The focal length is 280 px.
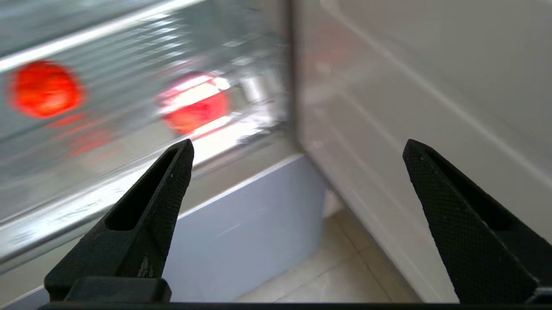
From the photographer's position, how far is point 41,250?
386 millimetres

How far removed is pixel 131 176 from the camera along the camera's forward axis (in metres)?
0.395

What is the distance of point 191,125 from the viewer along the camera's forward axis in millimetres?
397

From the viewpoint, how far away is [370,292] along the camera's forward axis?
101.4cm
